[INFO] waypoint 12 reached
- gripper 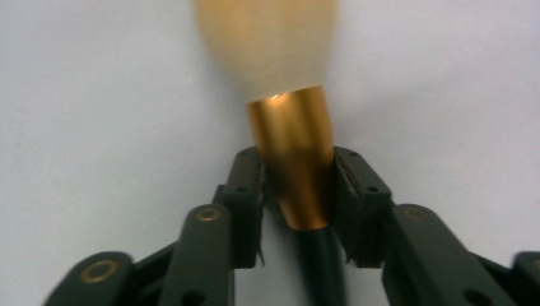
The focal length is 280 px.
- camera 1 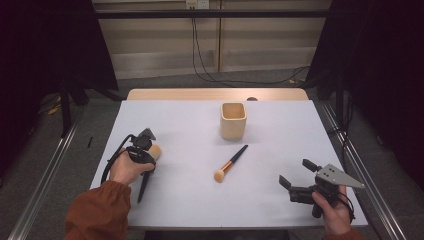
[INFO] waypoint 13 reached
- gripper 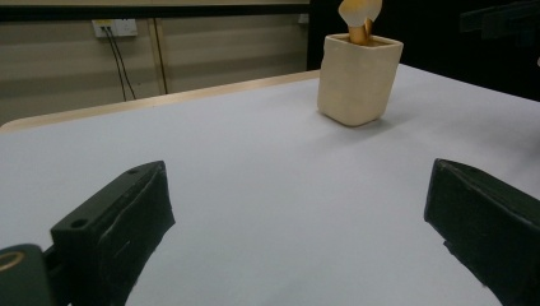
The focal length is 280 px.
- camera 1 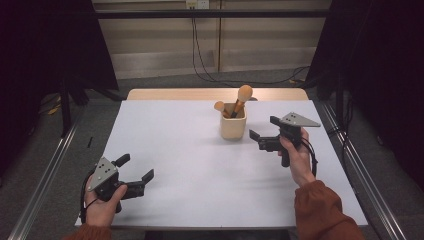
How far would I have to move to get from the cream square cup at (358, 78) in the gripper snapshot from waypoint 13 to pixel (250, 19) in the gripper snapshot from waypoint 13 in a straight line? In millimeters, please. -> Around 1429 millimeters.
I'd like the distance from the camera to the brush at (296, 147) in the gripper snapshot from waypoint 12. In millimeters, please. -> I'd estimate 74 millimeters.
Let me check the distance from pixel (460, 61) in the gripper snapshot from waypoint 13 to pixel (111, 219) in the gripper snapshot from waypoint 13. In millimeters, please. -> Looks like 1030 millimeters.
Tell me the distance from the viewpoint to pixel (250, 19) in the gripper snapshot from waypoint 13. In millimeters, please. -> 1583 millimeters.
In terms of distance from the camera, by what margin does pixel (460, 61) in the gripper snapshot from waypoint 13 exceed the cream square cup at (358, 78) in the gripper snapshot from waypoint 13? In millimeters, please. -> About 493 millimeters further away.
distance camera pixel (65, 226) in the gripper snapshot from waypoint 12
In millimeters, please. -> I'd say 111 millimeters.
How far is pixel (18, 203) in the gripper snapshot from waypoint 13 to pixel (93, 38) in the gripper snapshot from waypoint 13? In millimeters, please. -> Roughly 1226 millimeters in a straight line.
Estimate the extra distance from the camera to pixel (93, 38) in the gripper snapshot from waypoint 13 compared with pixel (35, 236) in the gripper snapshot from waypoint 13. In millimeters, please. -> 982 millimeters more distance.
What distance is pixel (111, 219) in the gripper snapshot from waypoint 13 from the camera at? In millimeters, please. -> The depth is 63 millimeters.
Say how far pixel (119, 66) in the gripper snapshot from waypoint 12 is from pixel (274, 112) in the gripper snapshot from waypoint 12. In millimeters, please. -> That's roughly 69 millimeters.
